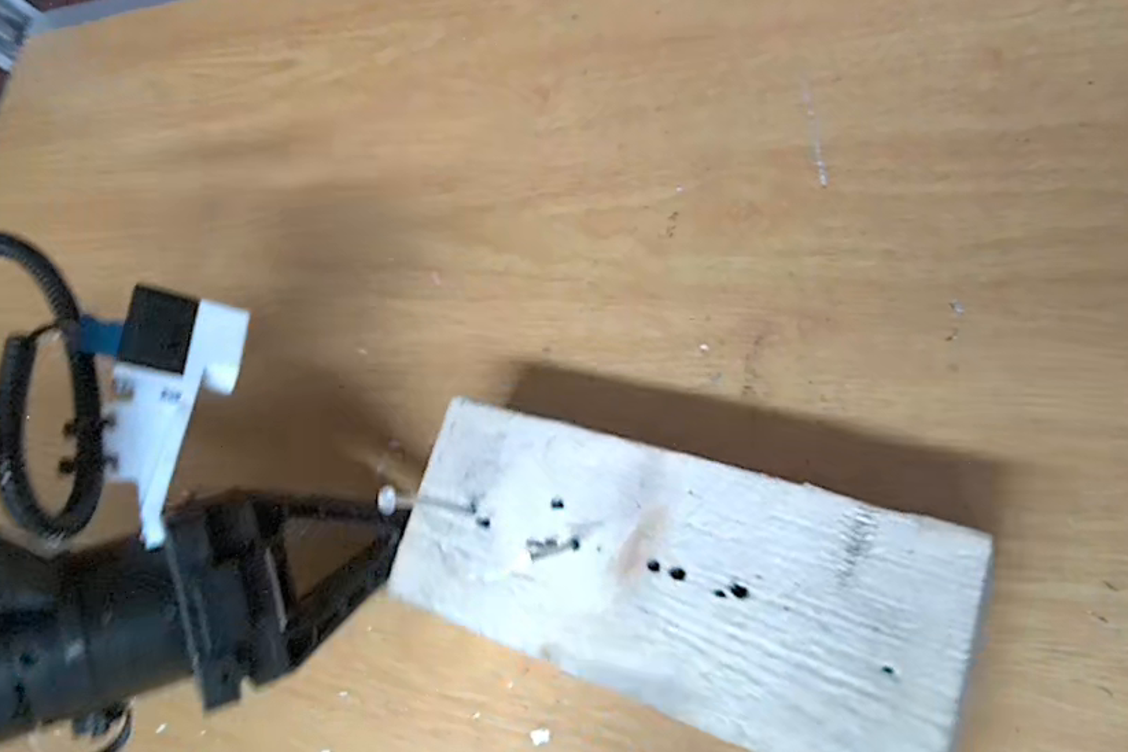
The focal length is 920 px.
Question: How much distance separates the camera from the wooden block near column 781, row 611?
A. 6.7 centimeters
B. 29.2 centimeters
C. 14.0 centimeters
Answer: B

Question: From the image, estimate how long the wooden block near column 781, row 611 really is.
A. 9.4 centimeters
B. 19.5 centimeters
Answer: B

